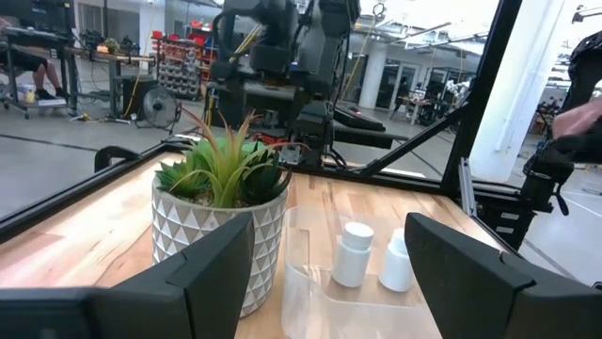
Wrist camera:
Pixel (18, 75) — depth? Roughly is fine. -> The depth is 11 feet.
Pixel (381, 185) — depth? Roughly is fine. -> The depth is 3 feet.
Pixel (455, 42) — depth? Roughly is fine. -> The depth is 14 feet.
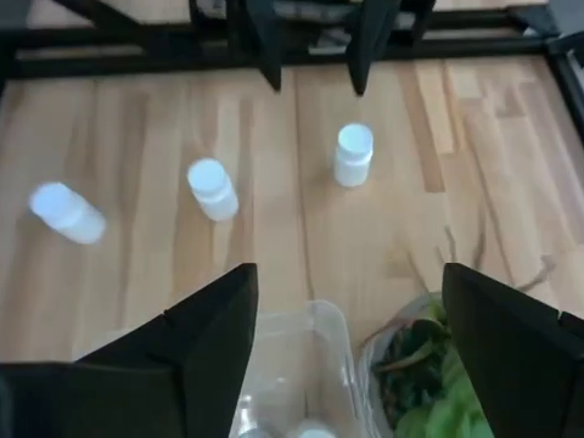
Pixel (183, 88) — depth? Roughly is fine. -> The depth is 2 feet.
